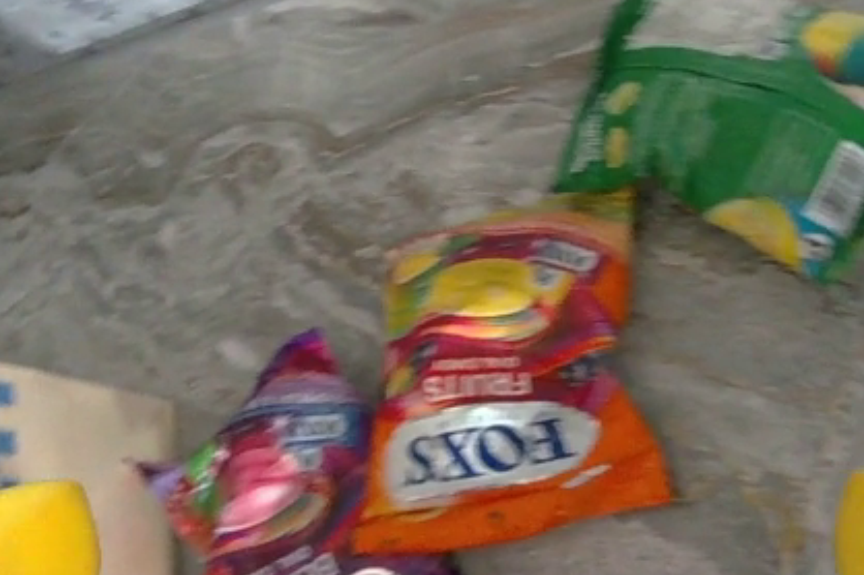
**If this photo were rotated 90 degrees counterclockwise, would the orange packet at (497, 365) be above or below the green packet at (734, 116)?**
below

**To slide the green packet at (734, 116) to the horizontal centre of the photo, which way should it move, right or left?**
left

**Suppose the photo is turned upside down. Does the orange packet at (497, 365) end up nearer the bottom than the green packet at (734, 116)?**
no

